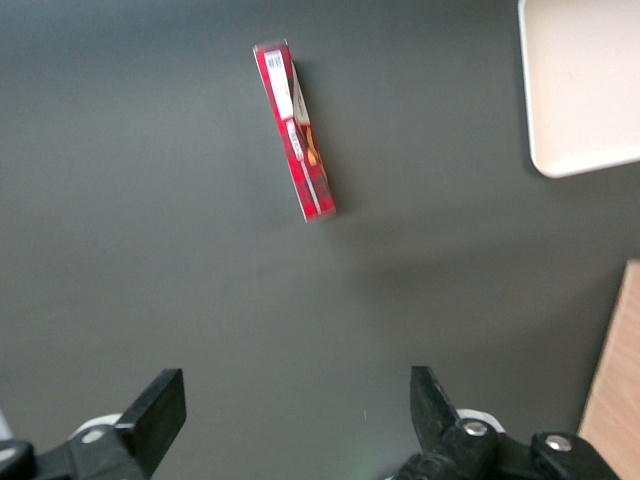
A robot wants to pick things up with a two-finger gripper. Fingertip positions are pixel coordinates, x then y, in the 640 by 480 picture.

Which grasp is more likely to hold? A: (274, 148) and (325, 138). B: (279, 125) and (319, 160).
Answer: A

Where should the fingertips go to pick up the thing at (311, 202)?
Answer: [[275, 142], [318, 129]]

